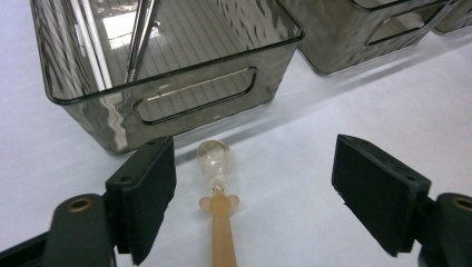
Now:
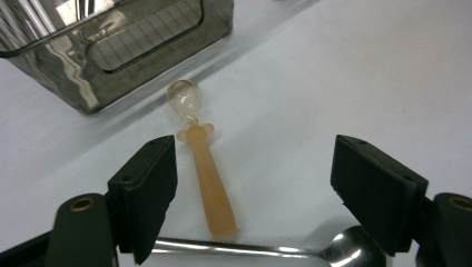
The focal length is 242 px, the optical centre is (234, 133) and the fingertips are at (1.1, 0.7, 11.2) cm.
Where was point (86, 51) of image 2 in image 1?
[134, 105]
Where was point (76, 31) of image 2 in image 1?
[131, 89]
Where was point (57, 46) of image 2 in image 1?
[109, 100]
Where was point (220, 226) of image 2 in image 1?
out of view
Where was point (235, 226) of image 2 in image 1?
out of view
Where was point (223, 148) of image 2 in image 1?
[244, 222]
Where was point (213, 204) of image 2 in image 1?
out of view
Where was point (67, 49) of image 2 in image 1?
[117, 103]
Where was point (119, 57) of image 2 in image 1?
[162, 112]
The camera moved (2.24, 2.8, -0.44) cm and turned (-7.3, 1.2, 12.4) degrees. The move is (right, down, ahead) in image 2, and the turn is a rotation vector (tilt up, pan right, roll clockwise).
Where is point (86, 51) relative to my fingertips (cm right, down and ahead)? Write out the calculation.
In image 1: (134, 105)
Lens distortion: small
Corrected for the turn = (134, 105) rotated by (7.3, -1.2, -12.4) degrees = (119, 97)
Parallax in y = 97 - 51 = 46 px
Pixels from centre = 97 - 133 = -36 px
Depth = (focal length * move down - pixels from centre * move ahead) / parallax = (242 * 2.8 - (-36) * (-0.44)) / 46 = (677.6 - 15.84) / 46 = 661.76 / 46 = 14.4 cm
Right of the camera = (x - centre x) * depth / focal length = (86 - 234) * 14.4 / 242 = -8.8 cm
Down from the camera = (y - centre y) * depth / focal length = (51 - 133) * 14.4 / 242 = -4.9 cm
From the fingertips = (right, down, depth) - fingertips = (-8.8, -4.9, 14.4) - (1.1, 0.7, 11.2) = (-9.9, -5.6, 3.2) cm
Between the fingers? no
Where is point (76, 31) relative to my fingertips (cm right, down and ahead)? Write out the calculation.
In image 1: (131, 89)
Lens distortion: small
Corrected for the turn = (131, 89) rotated by (7.3, -1.2, -12.4) degrees = (111, 81)
Parallax in y = 81 - 31 = 50 px
Pixels from centre = 81 - 133 = -52 px
Depth = (focal length * move down - pixels from centre * move ahead) / parallax = (242 * 2.8 - (-52) * (-0.44)) / 50 = (677.6 - 22.88) / 50 = 654.72 / 50 = 13.1 cm
Right of the camera ≈ -8.7 cm
Down from the camera ≈ -5.6 cm
From the fingertips = (right, down, depth) - fingertips = (-8.7, -5.6, 13.1) - (1.1, 0.7, 11.2) = (-9.8, -6.3, 1.9) cm
Between the fingers? no
